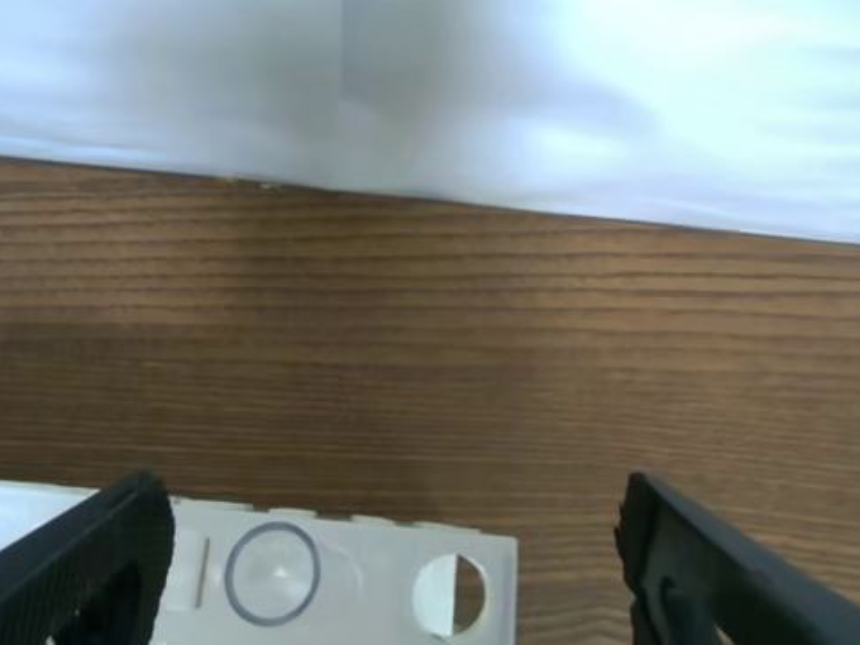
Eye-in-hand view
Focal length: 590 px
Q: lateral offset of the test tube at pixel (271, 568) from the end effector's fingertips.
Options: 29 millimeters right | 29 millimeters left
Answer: 29 millimeters left
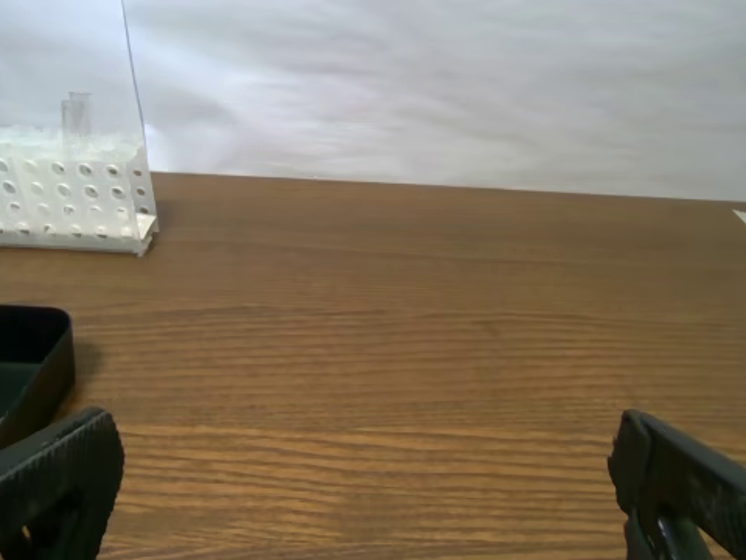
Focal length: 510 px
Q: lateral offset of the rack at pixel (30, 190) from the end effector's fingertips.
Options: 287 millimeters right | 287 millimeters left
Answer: 287 millimeters left
